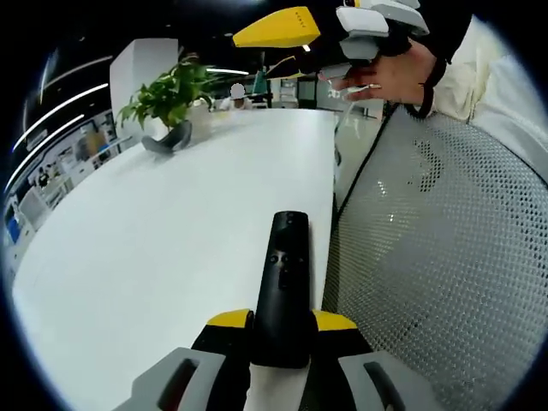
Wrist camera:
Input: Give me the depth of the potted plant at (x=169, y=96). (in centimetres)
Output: 38
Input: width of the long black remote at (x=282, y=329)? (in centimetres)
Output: 3
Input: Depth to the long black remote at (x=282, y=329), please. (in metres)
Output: 0.09
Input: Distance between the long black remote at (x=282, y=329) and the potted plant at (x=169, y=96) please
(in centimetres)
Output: 64
